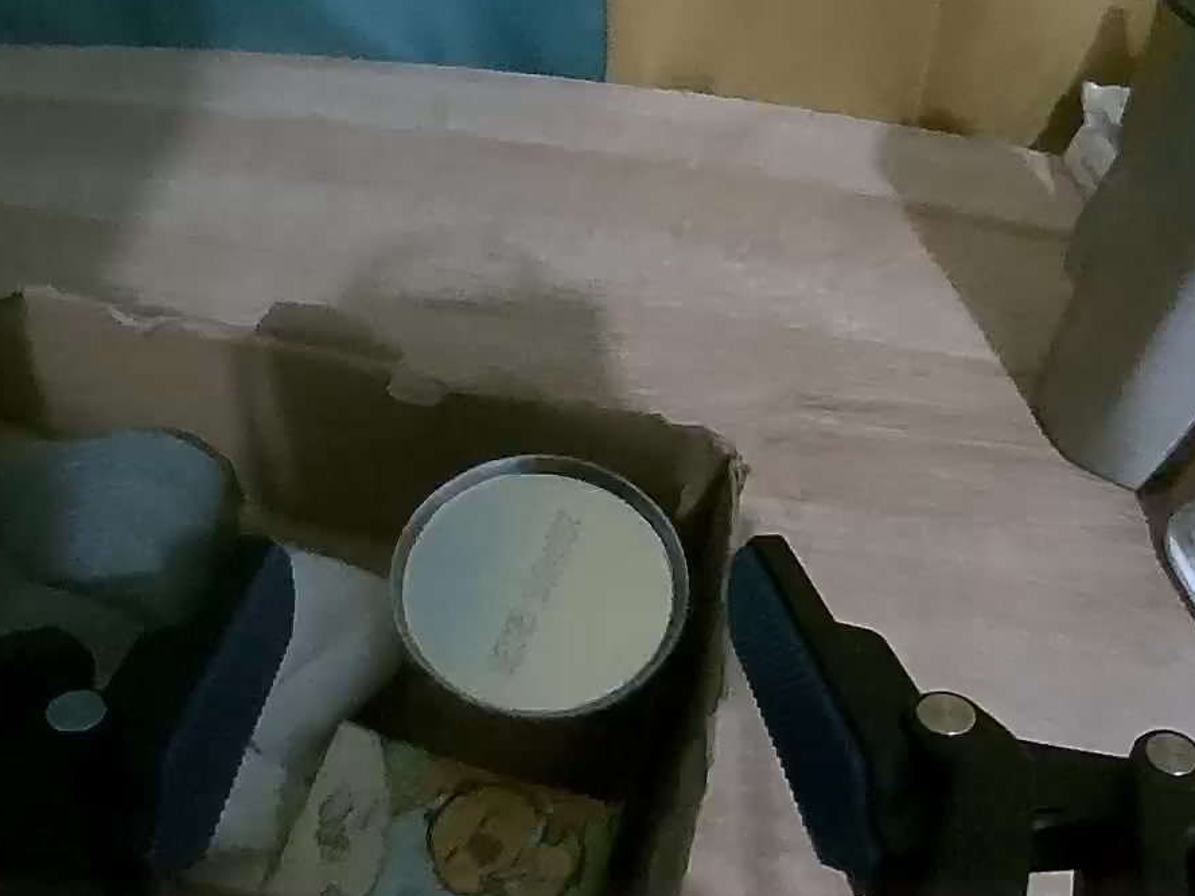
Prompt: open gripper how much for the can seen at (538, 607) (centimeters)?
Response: 5

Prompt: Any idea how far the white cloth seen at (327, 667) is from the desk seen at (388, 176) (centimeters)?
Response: 24

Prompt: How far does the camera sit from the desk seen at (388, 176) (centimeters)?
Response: 36

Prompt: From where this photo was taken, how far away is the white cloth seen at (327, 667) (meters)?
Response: 0.17

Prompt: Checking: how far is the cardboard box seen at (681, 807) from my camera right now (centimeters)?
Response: 11

